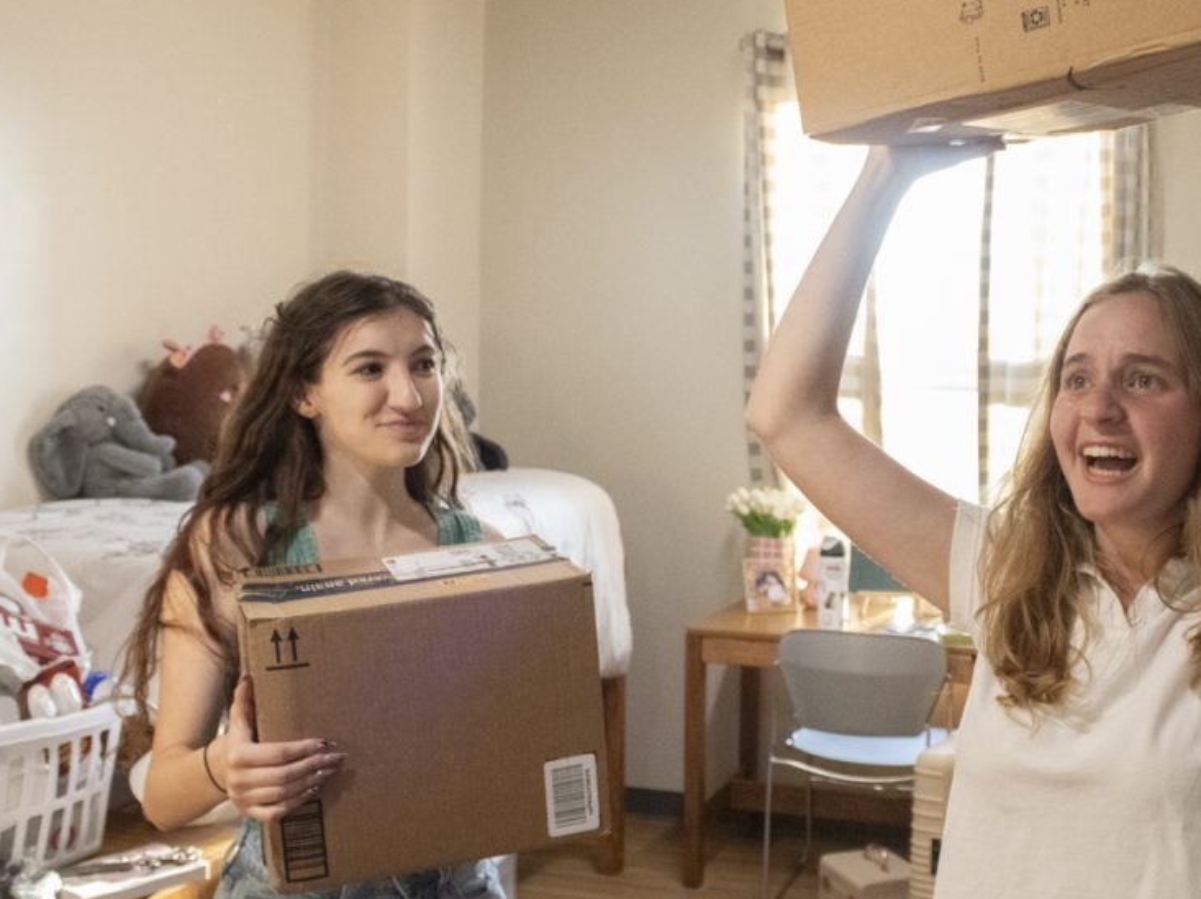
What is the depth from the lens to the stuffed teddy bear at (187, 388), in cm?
375.6
